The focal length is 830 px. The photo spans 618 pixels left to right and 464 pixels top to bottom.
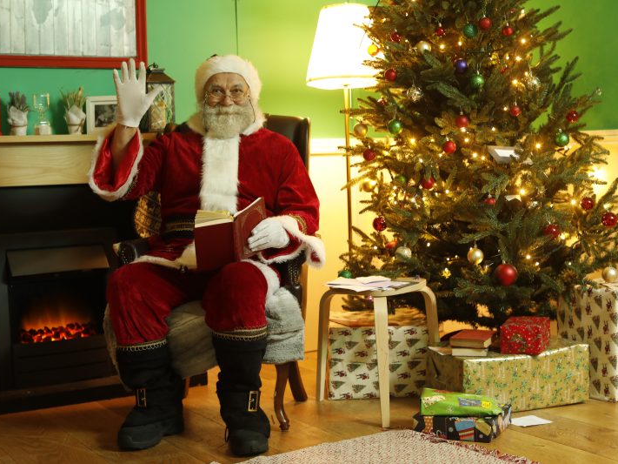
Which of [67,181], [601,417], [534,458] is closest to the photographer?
[534,458]

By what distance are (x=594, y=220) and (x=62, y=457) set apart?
1977 millimetres

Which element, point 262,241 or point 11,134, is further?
point 11,134

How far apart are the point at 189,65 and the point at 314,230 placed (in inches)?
48.9

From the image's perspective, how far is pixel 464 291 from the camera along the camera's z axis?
9.56ft

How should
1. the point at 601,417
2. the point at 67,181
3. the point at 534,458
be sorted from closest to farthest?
the point at 534,458
the point at 601,417
the point at 67,181

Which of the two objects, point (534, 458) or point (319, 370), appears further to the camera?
point (319, 370)

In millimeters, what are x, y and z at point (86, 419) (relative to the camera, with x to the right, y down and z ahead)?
(-775, 651, 2896)

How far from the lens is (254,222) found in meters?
2.59

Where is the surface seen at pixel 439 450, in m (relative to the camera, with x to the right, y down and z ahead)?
(0.37, 0.62, 2.37)

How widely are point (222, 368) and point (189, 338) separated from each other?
16cm

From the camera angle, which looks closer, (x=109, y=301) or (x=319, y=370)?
(x=109, y=301)

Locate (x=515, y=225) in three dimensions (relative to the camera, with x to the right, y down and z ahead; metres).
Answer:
(0.72, -0.02, 2.93)

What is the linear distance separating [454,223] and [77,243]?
4.79 feet

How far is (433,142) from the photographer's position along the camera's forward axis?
3.04 metres

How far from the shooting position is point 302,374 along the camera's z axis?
136 inches

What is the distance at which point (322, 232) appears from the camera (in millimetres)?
4083

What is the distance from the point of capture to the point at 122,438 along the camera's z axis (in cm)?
248

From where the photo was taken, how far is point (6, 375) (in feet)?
10.2

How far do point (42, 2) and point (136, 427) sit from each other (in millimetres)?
1823

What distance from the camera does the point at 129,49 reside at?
355cm

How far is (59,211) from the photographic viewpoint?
131 inches

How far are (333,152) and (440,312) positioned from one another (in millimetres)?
1208
